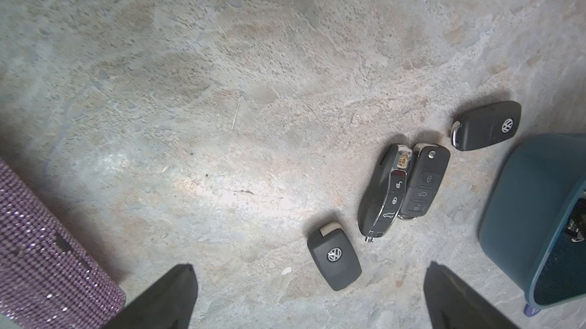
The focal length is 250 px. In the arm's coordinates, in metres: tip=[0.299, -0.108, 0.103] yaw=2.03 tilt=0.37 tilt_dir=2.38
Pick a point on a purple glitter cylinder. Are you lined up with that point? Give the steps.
Purple glitter cylinder: at (22, 246)
Where the gripper would land: (267, 165)
Gap right in the image ≈ -0.121 m
Gap up in the image ≈ -0.005 m
Image right, in the arm's axes = (cos(yaw), sin(yaw)) = (cos(2.03), sin(2.03)) = (-0.443, 0.896)
Image up, in the arm's axes = (-sin(yaw), cos(yaw)) = (-0.896, -0.443)
Move = gap right · image right + gap up · image up = -0.121 · (-0.443, 0.896) + (-0.005) · (-0.896, -0.443) = (0.058, -0.106) m
New position = tip + move = (0.299, -0.108) + (0.058, -0.106) = (0.357, -0.214) m
Length of the move = √(0.058² + (-0.106)²) = 0.121 m
Lined up (within 0.02 m)? 0.121 ≥ 0.02, so no
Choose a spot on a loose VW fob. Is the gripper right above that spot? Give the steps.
Loose VW fob: at (334, 258)
Where the gripper would land: (267, 165)
Gap right in the image ≈ 0.047 m
Gap up in the image ≈ -0.079 m
Image right, in the arm's axes = (cos(yaw), sin(yaw)) = (cos(2.03), sin(2.03)) = (-0.443, 0.896)
Image up, in the arm's axes = (-sin(yaw), cos(yaw)) = (-0.896, -0.443)
Move = gap right · image right + gap up · image up = 0.047 · (-0.443, 0.896) + (-0.079) · (-0.896, -0.443) = (0.050, 0.077) m
New position = tip + move = (0.299, -0.108) + (0.050, 0.077) = (0.349, -0.031) m
Length of the move = √(0.050² + 0.077²) = 0.092 m
Lined up (within 0.02 m)? 0.092 ≥ 0.02, so no
